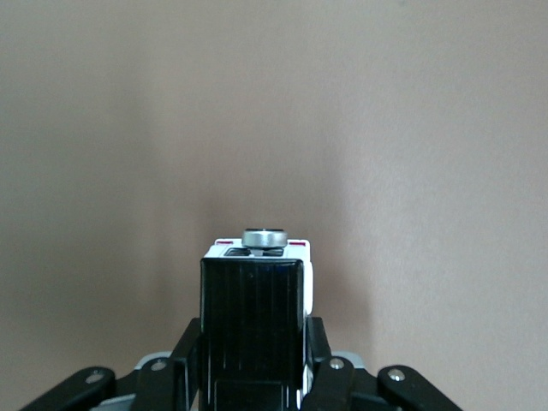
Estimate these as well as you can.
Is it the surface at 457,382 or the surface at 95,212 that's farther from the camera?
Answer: As for the surface at 457,382 and the surface at 95,212, the farther away is the surface at 95,212.
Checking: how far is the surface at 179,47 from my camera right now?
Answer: The surface at 179,47 sits 19.6 centimeters from the camera.
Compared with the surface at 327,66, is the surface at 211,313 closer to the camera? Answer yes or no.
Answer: Yes
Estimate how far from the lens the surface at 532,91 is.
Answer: From the viewpoint of this photo, the surface at 532,91 is 17.1 centimeters away.
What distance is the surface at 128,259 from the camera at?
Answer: Relative to the camera, the surface at 128,259 sits at a depth of 19.4 centimeters.
